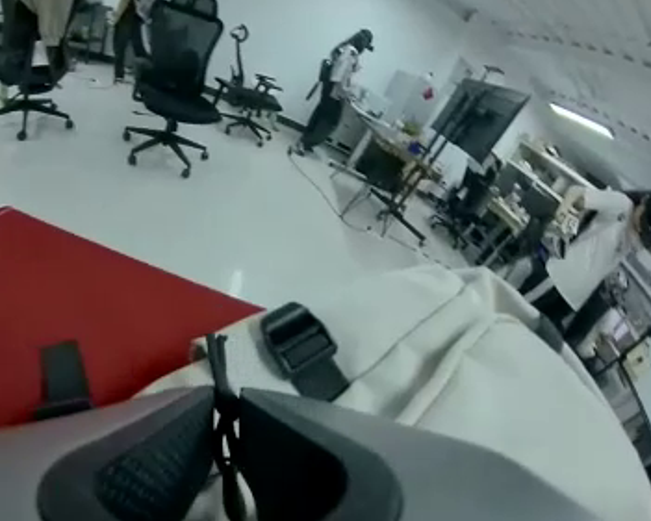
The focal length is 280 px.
From where the picture was taken, the spot at (x=212, y=210) is about 1.64 m away.
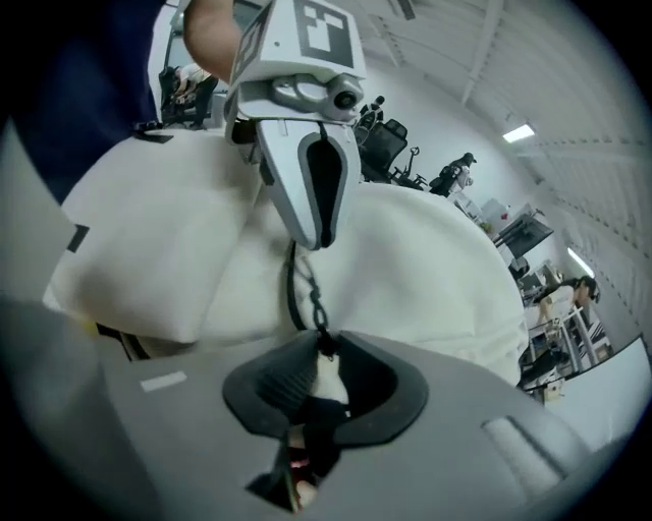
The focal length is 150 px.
From where the picture was taken, the spot at (x=303, y=147) is about 0.10 m away.
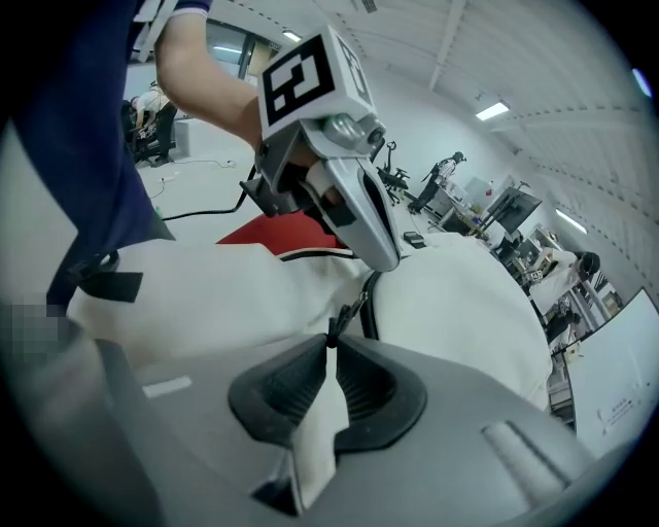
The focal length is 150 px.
From where the picture was taken, the spot at (x=339, y=172) is about 0.10 m away.
